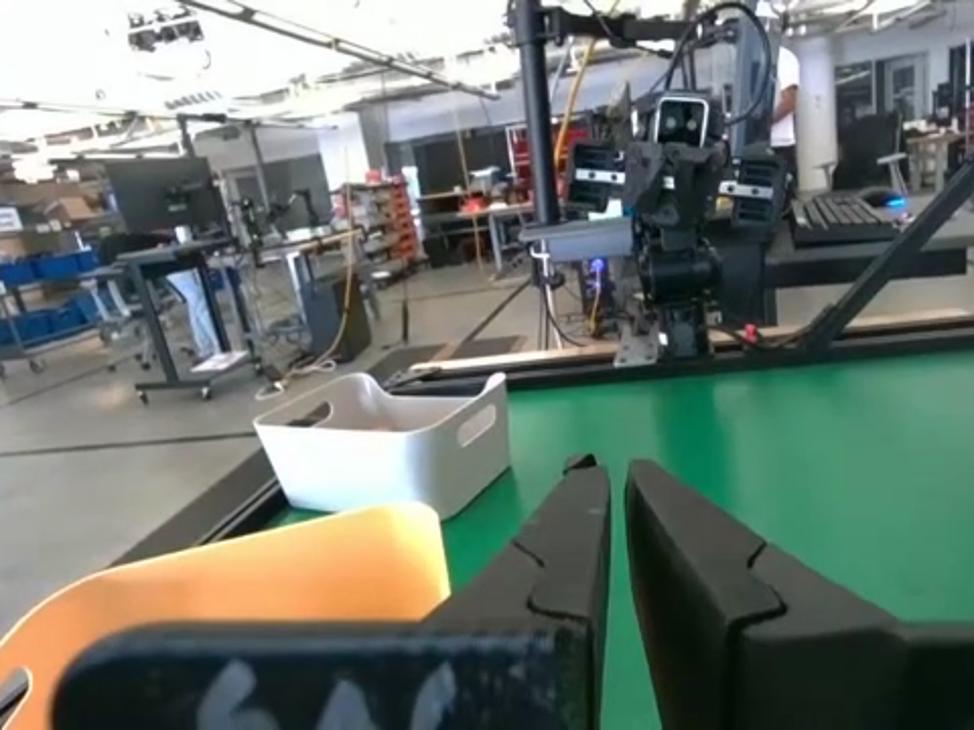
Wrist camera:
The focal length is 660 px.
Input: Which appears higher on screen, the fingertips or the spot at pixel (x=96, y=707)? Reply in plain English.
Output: The fingertips are higher in the image.
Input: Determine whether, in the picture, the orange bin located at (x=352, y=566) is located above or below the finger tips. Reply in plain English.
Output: The orange bin located at (x=352, y=566) appears below the finger tips in the picture.
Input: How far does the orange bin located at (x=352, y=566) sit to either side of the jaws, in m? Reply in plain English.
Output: The left/right displacement of the orange bin located at (x=352, y=566) relative to the tool tip is 0.132 meters to the left.
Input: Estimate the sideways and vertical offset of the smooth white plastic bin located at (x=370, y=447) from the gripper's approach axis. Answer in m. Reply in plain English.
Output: The sideways and vertical offset from the gripper's axis to the smooth white plastic bin located at (x=370, y=447) is 0.153 meters to the left and 0.169 meters down.
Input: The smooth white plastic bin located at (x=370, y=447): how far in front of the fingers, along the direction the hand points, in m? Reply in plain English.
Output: Along the tool axis, the smooth white plastic bin located at (x=370, y=447) sits beyond the tool tip by 0.350 meters.
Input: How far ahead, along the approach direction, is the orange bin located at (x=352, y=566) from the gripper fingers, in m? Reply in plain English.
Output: The approach depth from the fingertips to the orange bin located at (x=352, y=566) is about 0.227 meters.
